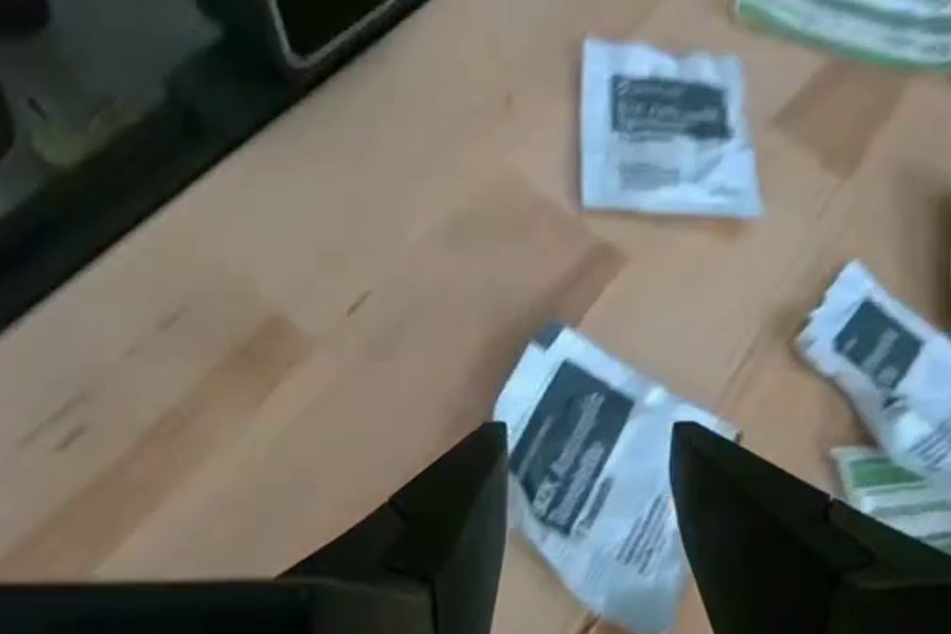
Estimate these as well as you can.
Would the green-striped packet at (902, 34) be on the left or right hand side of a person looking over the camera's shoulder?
right
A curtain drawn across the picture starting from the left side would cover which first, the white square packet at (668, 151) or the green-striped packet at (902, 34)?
the white square packet
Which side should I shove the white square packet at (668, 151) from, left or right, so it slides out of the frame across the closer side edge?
left
